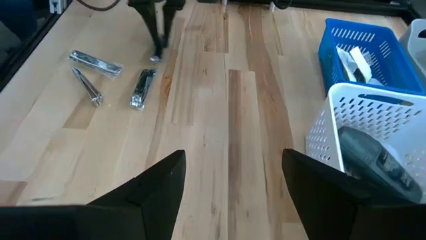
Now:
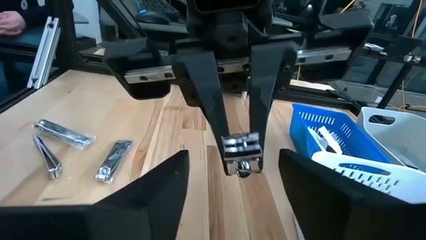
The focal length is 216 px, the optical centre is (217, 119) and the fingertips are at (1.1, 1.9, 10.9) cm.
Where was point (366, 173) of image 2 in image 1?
[386, 103]
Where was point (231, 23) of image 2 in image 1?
out of view
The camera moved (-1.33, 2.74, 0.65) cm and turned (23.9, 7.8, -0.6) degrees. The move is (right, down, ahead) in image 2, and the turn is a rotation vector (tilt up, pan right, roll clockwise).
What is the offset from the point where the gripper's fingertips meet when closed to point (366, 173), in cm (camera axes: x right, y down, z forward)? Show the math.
In image 1: (386, 103)
Lens distortion: small
Corrected for the turn = (386, 103) rotated by (-23.9, -7.8, 0.6) degrees = (350, 195)
Parallax in y = 195 - 173 = 22 px
Pixels from centre = 195 - 119 = 76 px
Depth = (focal length * move down - pixels from centre * move ahead) / parallax = (216 * 2.74 - 76 * 0.65) / 22 = (591.84 - 49.4) / 22 = 542.44 / 22 = 24.7 cm
Right of the camera: about 17.2 cm
Down from the camera: about 6.1 cm
From the fingertips = (right, down, depth) - fingertips = (17.2, 6.1, 24.7) - (1.1, 1.9, 10.9) = (16.1, 4.2, 13.8) cm
Between the fingers? no
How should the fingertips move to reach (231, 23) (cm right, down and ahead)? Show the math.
In image 1: out of view, so can't triangulate
Depth: about 14.8 cm
Right of the camera = (x - centre x) * depth / focal length = (231 - 217) * 14.8 / 216 = 1.0 cm
Down from the camera = (y - centre y) * depth / focal length = (23 - 119) * 14.8 / 216 = -6.6 cm
From the fingertips = (right, down, depth) - fingertips = (1.0, -6.6, 14.8) - (1.1, 1.9, 10.9) = (-0.1, -8.5, 3.9) cm
Between the fingers? no
